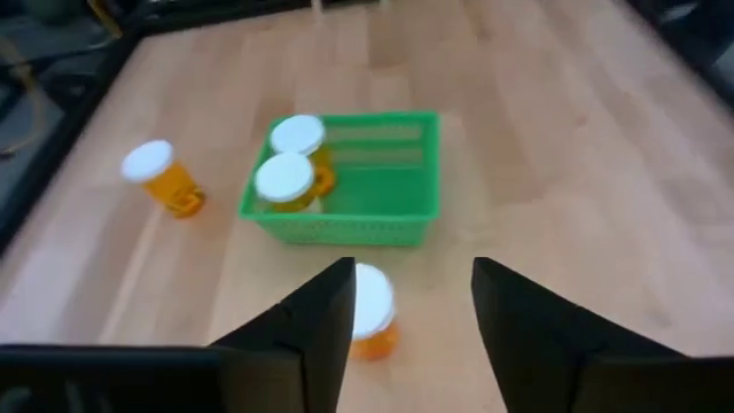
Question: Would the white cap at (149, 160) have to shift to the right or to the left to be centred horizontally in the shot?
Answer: right

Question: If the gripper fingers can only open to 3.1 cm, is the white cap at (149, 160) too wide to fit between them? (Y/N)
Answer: Y

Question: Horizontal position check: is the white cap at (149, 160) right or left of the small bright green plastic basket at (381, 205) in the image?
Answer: left

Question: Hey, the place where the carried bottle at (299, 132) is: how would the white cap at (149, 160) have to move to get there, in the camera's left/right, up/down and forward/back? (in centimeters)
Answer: 13.3 cm right, 2.1 cm up, 1.1 cm back

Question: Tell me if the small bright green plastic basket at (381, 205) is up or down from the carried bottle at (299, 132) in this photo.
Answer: down

